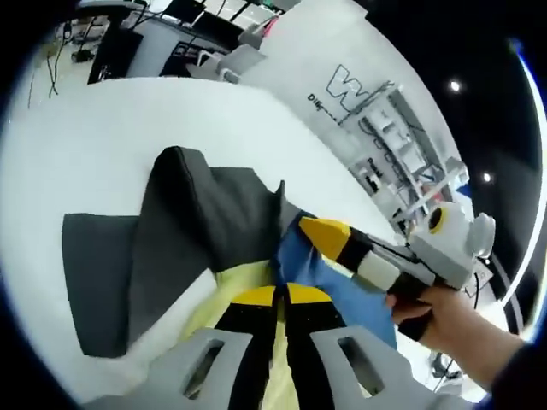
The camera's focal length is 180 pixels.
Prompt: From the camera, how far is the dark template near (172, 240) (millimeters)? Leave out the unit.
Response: 107

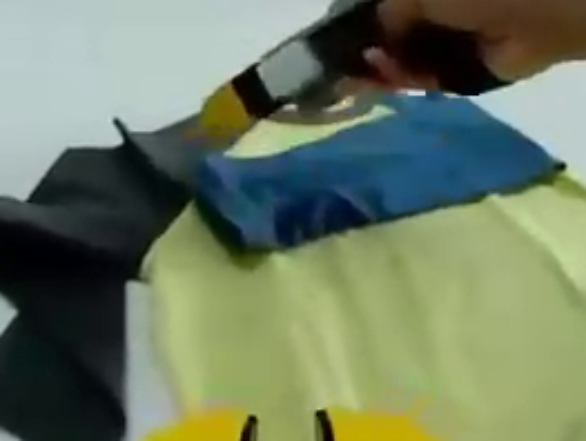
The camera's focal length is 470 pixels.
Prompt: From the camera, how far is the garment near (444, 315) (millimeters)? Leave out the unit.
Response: 240

